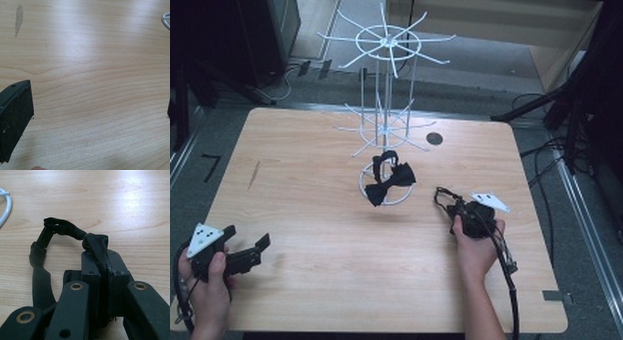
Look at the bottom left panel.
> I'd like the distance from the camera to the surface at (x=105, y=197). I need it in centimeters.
approximately 18.4 centimeters
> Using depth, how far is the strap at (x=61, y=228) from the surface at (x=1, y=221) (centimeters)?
approximately 8.2 centimeters
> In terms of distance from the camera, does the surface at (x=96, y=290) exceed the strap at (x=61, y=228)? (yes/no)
no
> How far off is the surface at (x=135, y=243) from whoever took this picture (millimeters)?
approximately 139 millimeters
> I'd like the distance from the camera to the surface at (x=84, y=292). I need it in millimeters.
approximately 68 millimeters
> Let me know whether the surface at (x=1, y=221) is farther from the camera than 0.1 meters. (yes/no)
yes
